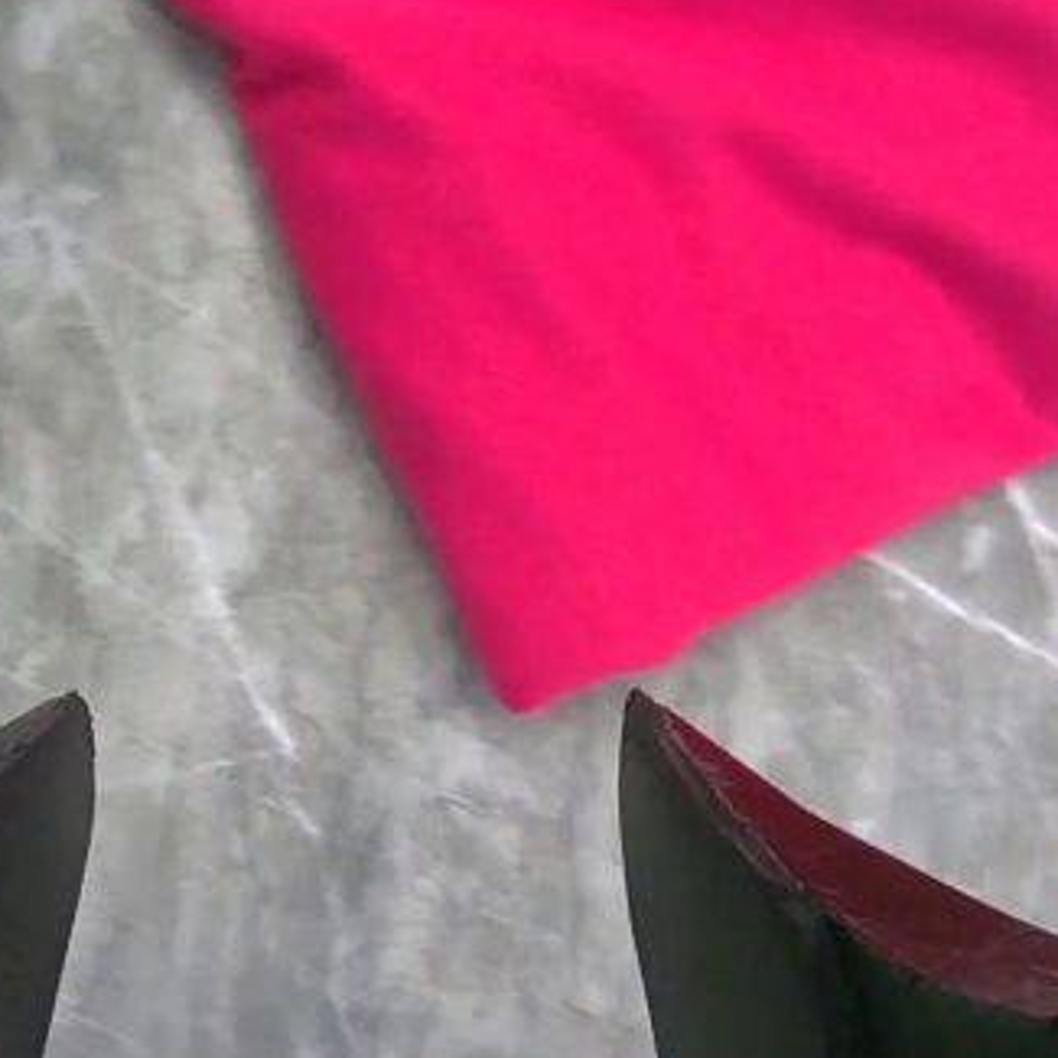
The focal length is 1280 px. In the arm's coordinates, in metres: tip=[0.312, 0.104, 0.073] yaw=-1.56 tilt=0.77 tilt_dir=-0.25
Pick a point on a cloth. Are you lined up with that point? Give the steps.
Cloth: at (763, 170)
Where the gripper would land if lowered vertically: (271, 634)
Gap right in the image ≈ 0.080 m
Gap up in the image ≈ 0.076 m
Image right, in the arm's axes = (cos(yaw), sin(yaw)) = (cos(-1.56), sin(-1.56)) = (0.011, -1.000)
Image up, in the arm's axes = (-sin(yaw), cos(yaw)) = (1.000, 0.011)
Move = gap right × image right + gap up × image up = 0.080 × (0.011, -1.000) + 0.076 × (1.000, 0.011) = (0.077, -0.079) m
Goal = tip + move = (0.312, 0.104) + (0.077, -0.079) = (0.389, 0.025) m
Length of the move = √(0.077² + (-0.079)²) = 0.110 m
Lined up (within 0.02 m)? 0.110 ≥ 0.02, so no
